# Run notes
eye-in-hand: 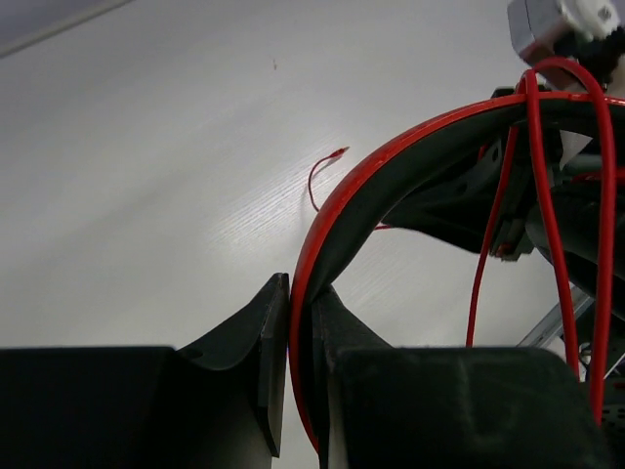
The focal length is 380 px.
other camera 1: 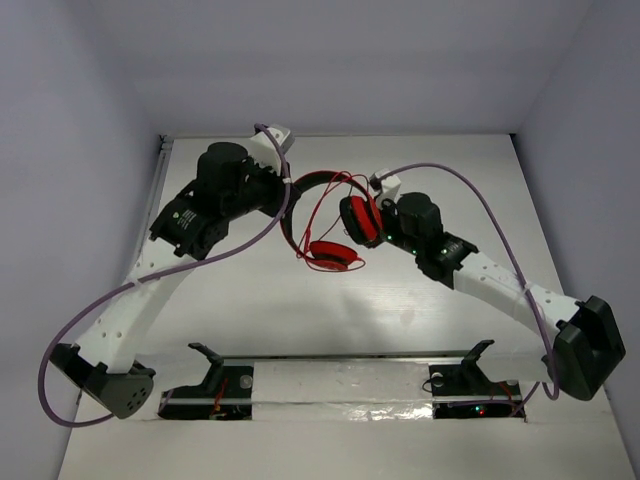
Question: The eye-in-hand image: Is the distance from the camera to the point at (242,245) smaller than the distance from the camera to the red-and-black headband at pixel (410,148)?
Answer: No.

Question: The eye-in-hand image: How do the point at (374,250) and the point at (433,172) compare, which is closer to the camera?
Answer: The point at (433,172).

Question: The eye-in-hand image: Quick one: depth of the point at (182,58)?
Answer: Approx. 0.520 metres.

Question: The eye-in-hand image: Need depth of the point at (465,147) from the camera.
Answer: Approx. 0.118 metres.

